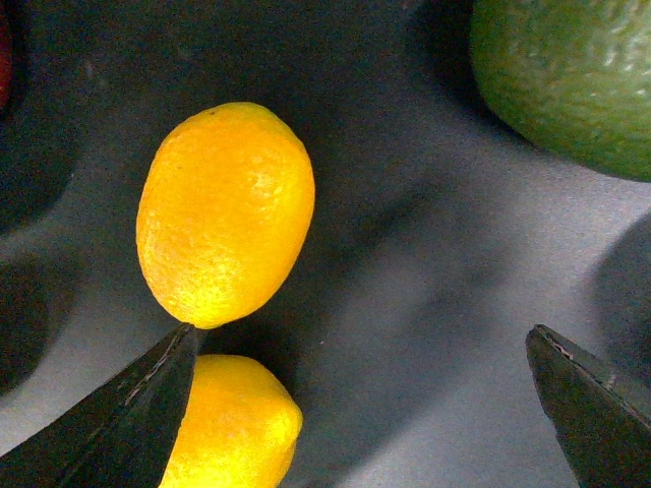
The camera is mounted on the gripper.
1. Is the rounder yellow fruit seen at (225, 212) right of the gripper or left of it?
Left, I think.
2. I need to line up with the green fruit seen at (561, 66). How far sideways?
Close to 4.6 centimeters to the right.
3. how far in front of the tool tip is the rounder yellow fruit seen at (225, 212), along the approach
Approx. 3.4 centimeters.
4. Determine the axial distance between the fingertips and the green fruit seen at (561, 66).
2.5 centimeters along the approach axis.
